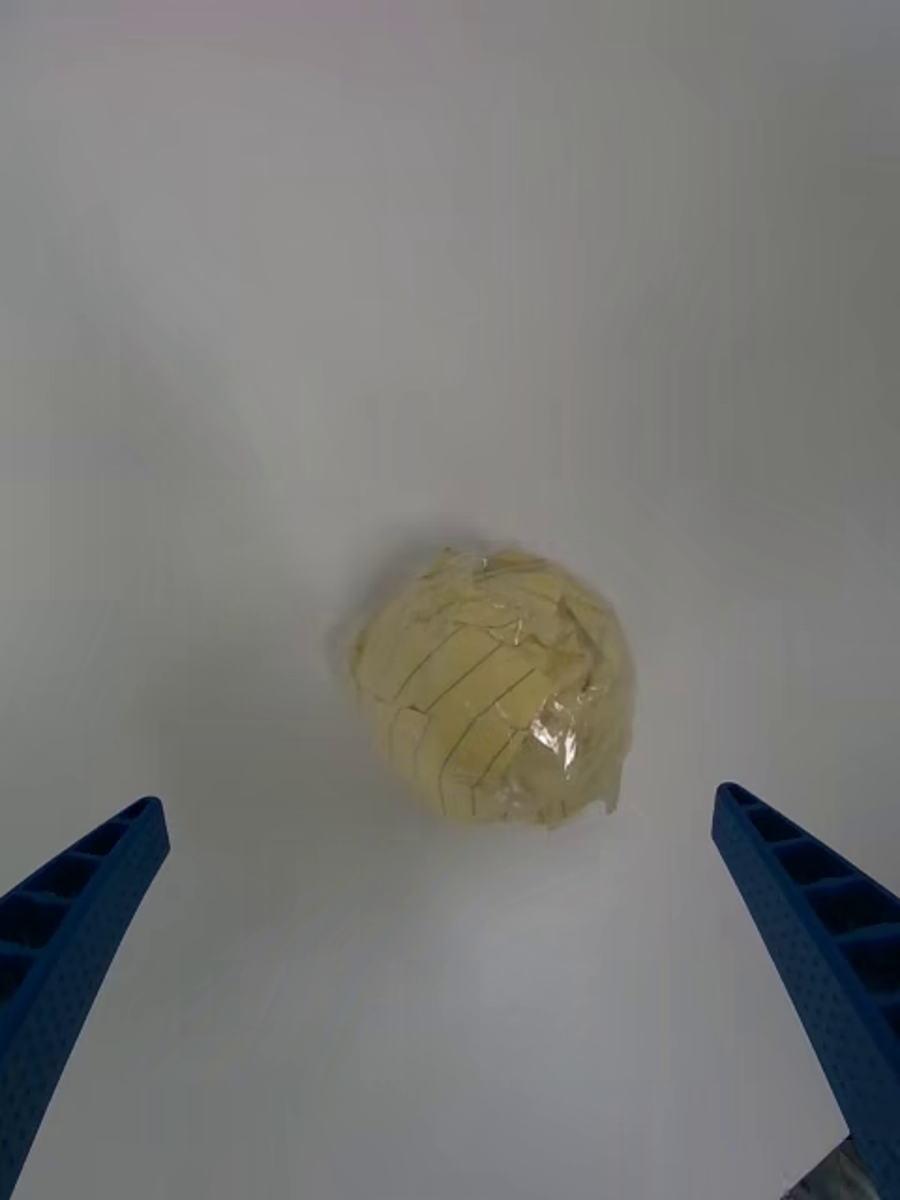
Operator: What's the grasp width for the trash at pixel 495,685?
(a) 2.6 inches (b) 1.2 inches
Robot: (a)
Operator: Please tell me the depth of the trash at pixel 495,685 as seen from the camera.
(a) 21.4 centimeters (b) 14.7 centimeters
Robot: (b)
